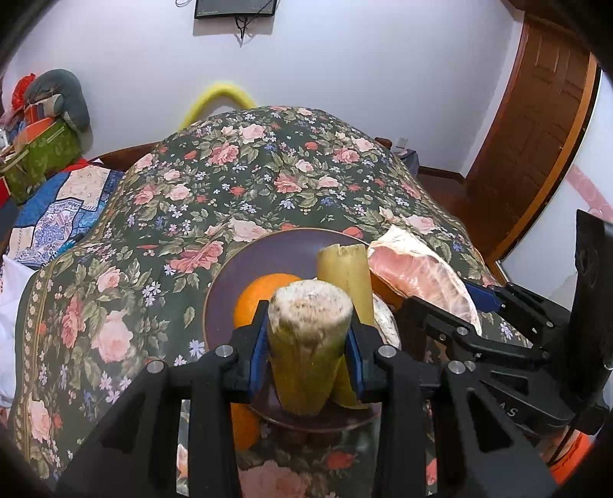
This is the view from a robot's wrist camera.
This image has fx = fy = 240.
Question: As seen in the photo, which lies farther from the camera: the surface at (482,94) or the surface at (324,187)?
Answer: surface at (482,94)

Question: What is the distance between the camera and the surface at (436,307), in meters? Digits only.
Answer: 0.127

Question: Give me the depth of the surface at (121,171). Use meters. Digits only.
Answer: 0.602

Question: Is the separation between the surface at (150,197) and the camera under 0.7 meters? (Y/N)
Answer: Y

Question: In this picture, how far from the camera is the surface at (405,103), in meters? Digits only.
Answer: 1.294

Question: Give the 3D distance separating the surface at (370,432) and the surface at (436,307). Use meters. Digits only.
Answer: 0.108

